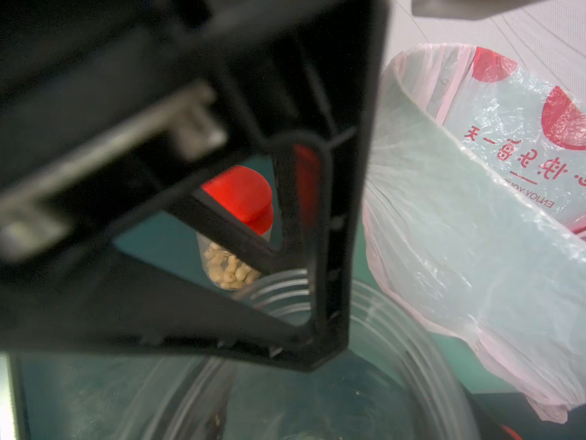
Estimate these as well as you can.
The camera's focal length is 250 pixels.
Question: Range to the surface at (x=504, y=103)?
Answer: 219 mm

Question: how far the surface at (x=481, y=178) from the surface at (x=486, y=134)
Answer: 200 mm

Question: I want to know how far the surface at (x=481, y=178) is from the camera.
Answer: 94 mm

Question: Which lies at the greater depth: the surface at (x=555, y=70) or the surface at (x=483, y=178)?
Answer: the surface at (x=555, y=70)

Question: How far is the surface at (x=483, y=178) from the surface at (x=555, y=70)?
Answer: 526 mm

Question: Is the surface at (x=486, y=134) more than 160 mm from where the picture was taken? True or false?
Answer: true

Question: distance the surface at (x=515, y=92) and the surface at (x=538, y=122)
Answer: 34 mm

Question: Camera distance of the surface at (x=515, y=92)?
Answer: 213 mm

